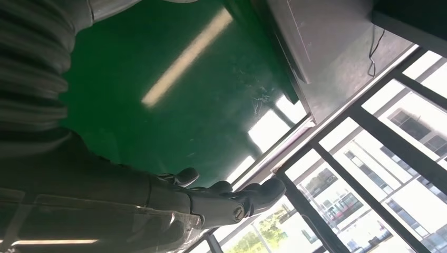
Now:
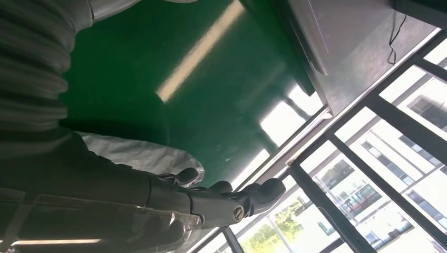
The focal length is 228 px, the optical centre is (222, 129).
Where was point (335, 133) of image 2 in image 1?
[319, 142]
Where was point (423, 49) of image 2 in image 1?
[402, 64]
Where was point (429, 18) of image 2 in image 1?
[407, 34]
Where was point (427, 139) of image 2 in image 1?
[405, 150]
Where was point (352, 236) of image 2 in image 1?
[334, 244]
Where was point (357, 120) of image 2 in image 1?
[340, 130]
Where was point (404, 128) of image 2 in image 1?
[384, 139]
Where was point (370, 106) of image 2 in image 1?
[353, 116]
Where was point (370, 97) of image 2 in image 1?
[353, 108]
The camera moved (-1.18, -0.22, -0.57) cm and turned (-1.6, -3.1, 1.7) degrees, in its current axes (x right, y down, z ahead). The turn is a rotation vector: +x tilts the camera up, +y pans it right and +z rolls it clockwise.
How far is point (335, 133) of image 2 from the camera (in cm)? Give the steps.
In image 1: (319, 142)
Lens distortion: small
Corrected for the turn = (319, 142) rotated by (1.6, 3.1, -1.7) degrees = (334, 133)
Parallax in x = 334 - 335 = -1 px, too small to triangulate
Estimated depth ~ 229.2 cm
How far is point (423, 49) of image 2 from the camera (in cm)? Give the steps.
In image 1: (402, 64)
Lens distortion: small
Corrected for the turn = (402, 64) rotated by (1.6, 3.1, -1.7) degrees = (422, 48)
Parallax in x = 422 - 423 = -1 px, too small to triangulate
Estimated depth ~ 200.2 cm
